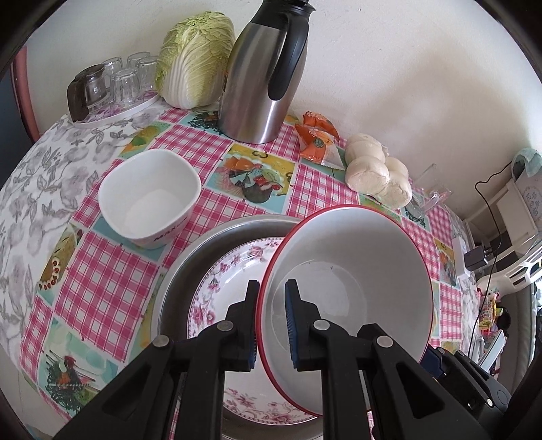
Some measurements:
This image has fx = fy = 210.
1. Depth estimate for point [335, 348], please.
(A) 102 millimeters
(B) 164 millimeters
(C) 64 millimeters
C
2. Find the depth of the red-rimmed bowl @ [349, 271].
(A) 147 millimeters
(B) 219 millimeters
A
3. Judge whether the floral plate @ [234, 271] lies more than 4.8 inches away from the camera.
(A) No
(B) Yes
B
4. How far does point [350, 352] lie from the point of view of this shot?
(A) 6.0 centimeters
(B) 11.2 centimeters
A
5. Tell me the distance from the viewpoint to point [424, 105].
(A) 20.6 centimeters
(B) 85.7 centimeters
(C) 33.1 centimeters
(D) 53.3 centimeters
C
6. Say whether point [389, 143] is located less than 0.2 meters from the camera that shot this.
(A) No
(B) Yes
A
